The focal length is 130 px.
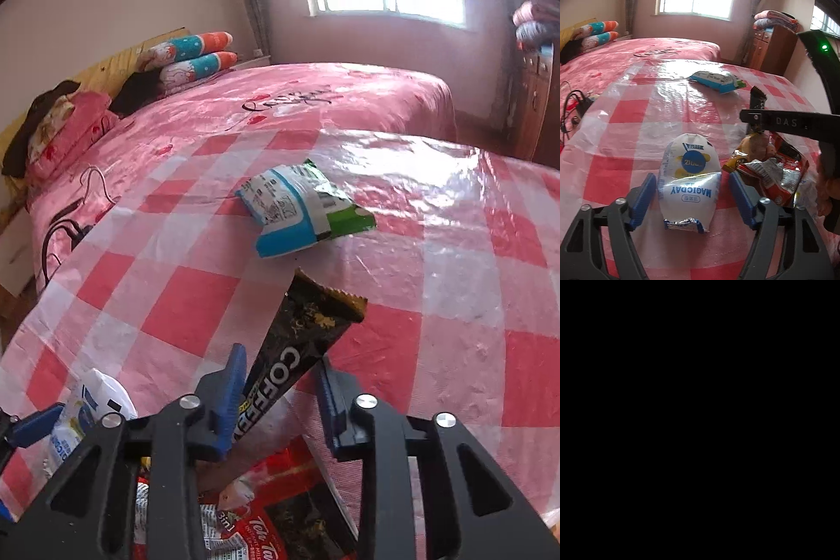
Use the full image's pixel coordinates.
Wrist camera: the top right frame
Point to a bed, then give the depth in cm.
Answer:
(651,54), 64.1 cm

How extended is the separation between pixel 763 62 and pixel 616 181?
1569mm

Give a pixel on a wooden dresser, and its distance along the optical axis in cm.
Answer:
[770,50], 100.2 cm

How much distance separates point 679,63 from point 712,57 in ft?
2.286

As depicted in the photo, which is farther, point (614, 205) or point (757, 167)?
point (757, 167)

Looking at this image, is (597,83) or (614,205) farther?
(597,83)

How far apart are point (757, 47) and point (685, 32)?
135.2 cm

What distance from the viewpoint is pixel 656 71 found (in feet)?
0.899

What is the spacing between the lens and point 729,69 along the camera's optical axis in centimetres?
34.2

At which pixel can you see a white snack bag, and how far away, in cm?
[689,183], 10.2 cm

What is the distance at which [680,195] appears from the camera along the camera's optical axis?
94 mm

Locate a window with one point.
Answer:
(692,9)

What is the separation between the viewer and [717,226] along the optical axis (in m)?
0.099

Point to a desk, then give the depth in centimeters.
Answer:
(625, 133), 14.9 centimeters

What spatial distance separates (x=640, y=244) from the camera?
7.7cm

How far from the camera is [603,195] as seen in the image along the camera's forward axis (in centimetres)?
9.7

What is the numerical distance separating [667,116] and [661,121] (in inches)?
0.52

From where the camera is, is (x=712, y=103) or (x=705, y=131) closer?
(x=705, y=131)

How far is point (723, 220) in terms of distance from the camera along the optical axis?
0.341ft

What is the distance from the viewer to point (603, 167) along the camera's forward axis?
0.115 m

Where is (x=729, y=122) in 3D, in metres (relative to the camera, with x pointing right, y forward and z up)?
(0.043, 0.188, 0.025)

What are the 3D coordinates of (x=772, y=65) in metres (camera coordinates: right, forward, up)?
(0.808, 1.125, 0.822)
